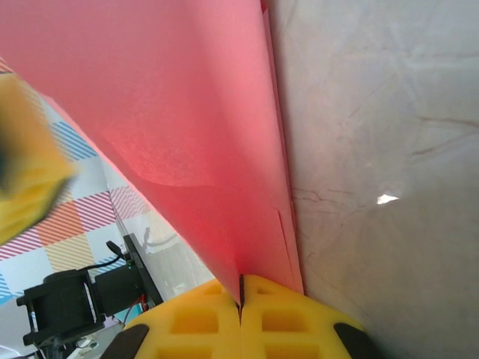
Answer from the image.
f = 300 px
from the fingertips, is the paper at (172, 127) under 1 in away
no
